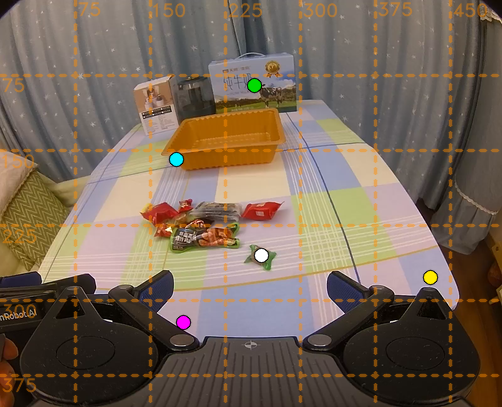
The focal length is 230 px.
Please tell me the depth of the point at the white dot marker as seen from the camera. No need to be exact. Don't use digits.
thirty-three centimetres
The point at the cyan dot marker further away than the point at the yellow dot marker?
yep
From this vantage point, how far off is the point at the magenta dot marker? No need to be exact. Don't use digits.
twenty-eight centimetres
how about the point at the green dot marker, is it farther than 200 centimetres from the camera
nope
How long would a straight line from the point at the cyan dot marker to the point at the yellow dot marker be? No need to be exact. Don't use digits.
fifty-five centimetres
